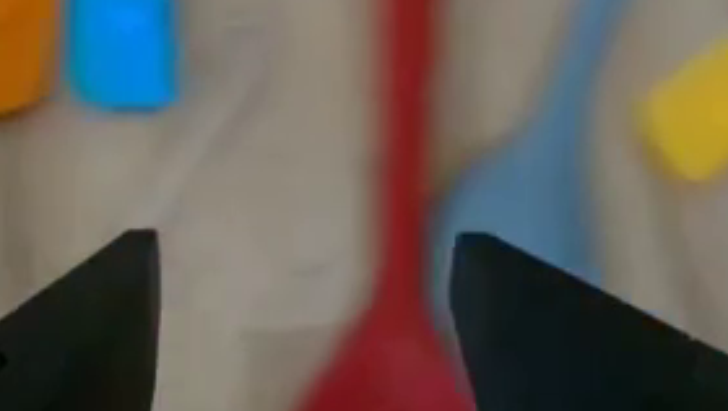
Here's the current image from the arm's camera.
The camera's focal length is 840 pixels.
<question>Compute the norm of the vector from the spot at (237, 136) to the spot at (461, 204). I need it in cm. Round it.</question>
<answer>7 cm</answer>
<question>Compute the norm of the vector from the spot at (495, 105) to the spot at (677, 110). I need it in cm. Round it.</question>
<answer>6 cm</answer>
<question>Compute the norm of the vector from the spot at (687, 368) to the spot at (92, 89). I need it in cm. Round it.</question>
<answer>20 cm</answer>
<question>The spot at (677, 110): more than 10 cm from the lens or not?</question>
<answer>Yes</answer>
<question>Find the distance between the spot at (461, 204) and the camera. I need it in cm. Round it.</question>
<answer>25 cm</answer>
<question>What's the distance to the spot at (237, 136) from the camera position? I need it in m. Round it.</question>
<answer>0.25 m</answer>
